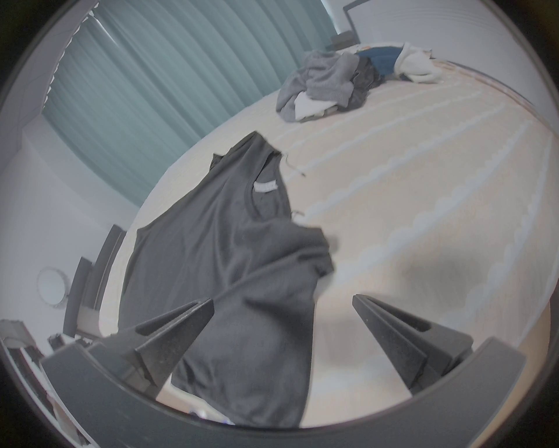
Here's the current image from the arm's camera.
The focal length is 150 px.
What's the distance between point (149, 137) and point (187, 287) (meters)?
roughly 1.925 m
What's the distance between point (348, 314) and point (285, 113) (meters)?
roughly 0.421 m
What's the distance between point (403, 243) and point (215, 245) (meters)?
roughly 0.209 m
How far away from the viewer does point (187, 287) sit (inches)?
roughly 7.2 in
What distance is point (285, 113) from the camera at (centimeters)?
roughly 33.0 cm
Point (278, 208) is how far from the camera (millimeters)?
roughly 181 mm
